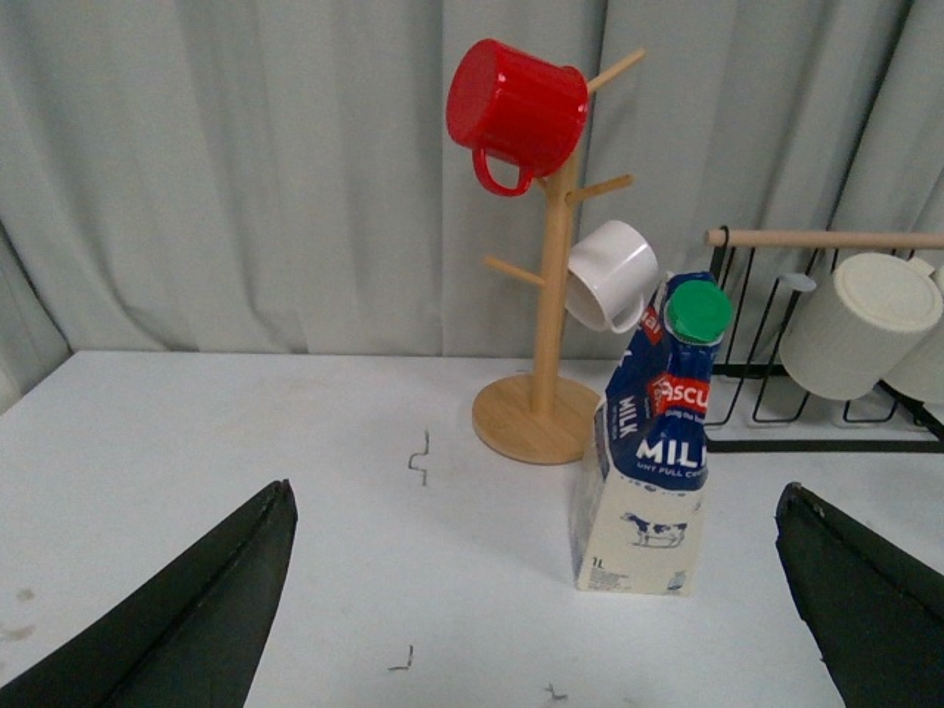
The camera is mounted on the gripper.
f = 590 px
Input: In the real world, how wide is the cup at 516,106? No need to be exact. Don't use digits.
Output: Four inches.
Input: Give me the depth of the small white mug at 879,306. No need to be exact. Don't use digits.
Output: Sixteen inches.
